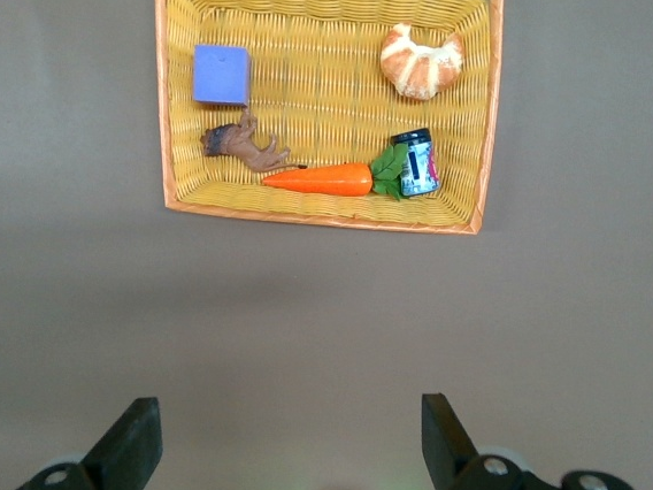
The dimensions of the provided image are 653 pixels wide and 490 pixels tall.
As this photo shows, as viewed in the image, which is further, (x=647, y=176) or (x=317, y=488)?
(x=317, y=488)

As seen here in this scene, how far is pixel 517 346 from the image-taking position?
0.64 m

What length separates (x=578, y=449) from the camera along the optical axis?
26.58 inches

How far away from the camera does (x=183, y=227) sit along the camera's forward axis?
2.020 ft

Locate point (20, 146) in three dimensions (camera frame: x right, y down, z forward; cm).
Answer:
(-42.0, -13.5, 59.7)

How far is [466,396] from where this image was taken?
26.00 inches

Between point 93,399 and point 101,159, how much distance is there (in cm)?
36.4

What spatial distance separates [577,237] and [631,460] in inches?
14.34

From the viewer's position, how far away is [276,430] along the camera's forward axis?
678 mm

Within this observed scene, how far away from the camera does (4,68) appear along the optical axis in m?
0.58

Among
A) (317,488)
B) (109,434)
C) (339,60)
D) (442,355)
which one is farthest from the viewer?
(317,488)

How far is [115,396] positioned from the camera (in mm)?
670

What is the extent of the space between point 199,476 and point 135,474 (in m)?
0.66

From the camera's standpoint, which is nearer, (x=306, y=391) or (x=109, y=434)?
(x=109, y=434)

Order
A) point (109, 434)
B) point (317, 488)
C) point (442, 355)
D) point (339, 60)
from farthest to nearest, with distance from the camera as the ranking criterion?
1. point (317, 488)
2. point (442, 355)
3. point (339, 60)
4. point (109, 434)

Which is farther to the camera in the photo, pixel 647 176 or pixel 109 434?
pixel 647 176

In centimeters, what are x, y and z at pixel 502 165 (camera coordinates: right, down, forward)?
(23.4, -10.6, 59.0)

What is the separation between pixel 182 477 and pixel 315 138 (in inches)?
22.15

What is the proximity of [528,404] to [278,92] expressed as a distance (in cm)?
57.2

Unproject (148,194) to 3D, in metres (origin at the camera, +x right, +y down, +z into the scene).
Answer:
(-0.245, -0.069, 0.608)

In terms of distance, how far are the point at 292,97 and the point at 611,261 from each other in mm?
489

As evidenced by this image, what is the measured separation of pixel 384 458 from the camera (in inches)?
26.97

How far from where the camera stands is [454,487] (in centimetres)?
9.9
